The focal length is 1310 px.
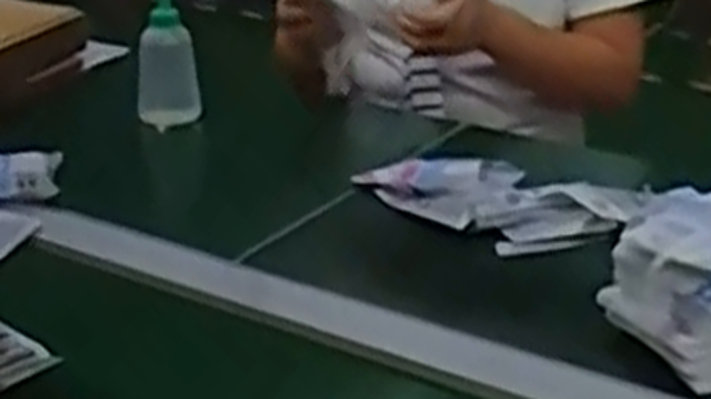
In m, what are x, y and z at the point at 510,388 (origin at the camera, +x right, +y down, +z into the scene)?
(0.115, 0.141, 0.992)

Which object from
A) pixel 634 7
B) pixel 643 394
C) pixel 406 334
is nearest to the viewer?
pixel 643 394

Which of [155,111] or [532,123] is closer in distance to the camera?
[155,111]

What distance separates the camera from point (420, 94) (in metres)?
1.50

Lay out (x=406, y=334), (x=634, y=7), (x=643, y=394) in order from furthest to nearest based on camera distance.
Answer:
(x=634, y=7) > (x=406, y=334) > (x=643, y=394)

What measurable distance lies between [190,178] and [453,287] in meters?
0.33

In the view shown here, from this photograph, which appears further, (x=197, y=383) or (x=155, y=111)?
(x=155, y=111)

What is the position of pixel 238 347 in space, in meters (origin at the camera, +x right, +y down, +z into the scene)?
(-0.086, 0.110, 0.970)

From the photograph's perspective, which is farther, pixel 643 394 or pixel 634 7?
pixel 634 7

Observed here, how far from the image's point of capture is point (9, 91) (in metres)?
1.39

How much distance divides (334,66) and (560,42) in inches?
11.48

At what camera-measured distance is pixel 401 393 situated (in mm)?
1084

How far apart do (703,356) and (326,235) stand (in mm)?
380

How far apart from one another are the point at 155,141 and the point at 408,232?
31.3 centimetres

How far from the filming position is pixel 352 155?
4.682 feet

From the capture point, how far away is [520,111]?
154.2 centimetres

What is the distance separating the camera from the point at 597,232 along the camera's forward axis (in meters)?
1.10

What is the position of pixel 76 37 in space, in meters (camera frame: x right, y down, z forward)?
(-0.314, -0.183, 1.462)

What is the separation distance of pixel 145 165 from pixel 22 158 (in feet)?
0.50

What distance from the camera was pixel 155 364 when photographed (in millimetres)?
927

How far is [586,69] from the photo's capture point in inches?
60.15

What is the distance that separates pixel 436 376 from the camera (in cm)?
102.9

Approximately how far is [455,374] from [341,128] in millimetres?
467
